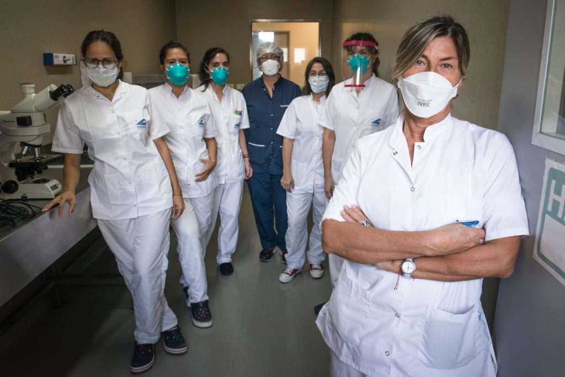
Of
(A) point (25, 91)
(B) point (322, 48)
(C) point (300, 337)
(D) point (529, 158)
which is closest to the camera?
(D) point (529, 158)

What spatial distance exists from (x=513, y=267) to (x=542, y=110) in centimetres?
36

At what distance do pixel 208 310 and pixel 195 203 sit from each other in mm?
610

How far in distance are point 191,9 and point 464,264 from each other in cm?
597

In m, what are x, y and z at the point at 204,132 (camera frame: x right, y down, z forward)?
(-0.46, -0.33, 2.41)

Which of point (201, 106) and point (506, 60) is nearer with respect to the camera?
point (506, 60)

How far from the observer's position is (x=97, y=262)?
2984mm

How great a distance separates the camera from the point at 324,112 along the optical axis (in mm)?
2312

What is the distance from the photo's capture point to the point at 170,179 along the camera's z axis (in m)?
1.97

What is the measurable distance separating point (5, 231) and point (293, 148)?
164 centimetres

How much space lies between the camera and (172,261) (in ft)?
9.86

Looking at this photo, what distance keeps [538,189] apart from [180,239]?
1.66m

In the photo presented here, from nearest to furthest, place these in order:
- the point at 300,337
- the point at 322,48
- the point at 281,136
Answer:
the point at 300,337 → the point at 281,136 → the point at 322,48

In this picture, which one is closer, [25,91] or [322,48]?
[25,91]

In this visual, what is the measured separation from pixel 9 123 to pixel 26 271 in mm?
614

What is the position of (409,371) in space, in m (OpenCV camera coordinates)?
(0.31, 0.45, 1.01)

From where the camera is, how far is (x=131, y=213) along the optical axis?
180 cm

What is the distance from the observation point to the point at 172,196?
201cm

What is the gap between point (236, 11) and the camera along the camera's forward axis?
19.5 feet

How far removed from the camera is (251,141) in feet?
9.52

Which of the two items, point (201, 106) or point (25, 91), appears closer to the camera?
point (25, 91)

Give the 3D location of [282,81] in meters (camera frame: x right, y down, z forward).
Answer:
(0.00, -0.75, 2.89)

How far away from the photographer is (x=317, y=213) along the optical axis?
267 cm
